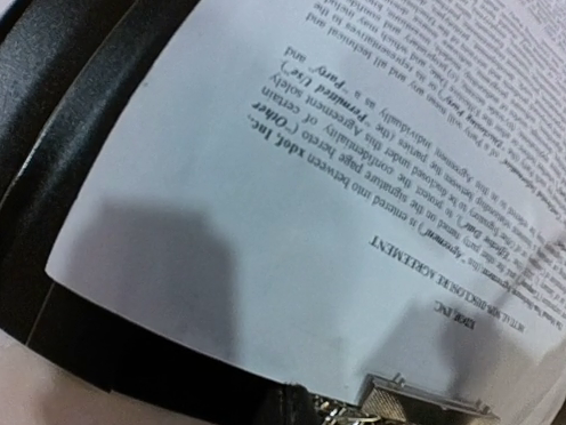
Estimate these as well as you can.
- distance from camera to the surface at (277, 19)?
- Around 98 millimetres.
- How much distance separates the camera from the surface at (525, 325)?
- That's 130 millimetres.
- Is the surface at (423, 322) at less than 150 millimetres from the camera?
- yes
